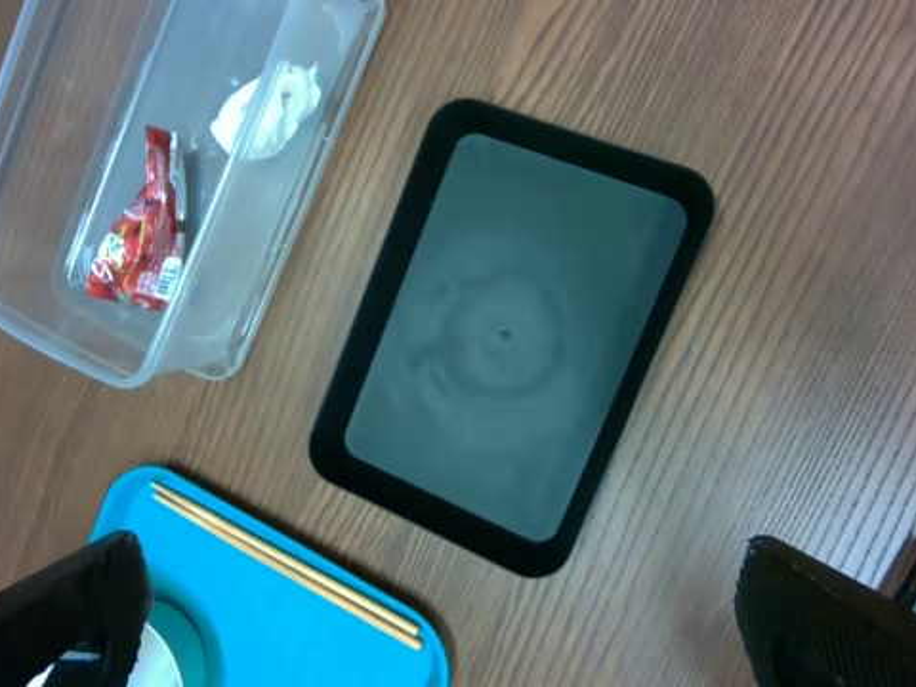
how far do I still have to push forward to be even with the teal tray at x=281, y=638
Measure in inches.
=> about 10in
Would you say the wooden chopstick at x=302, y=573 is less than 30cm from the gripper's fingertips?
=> no
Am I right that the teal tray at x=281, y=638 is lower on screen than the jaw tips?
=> yes
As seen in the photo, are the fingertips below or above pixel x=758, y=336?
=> below
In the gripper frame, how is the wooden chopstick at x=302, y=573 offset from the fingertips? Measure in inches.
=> left 4in, down 11in, forward 11in
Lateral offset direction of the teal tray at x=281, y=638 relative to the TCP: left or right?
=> left
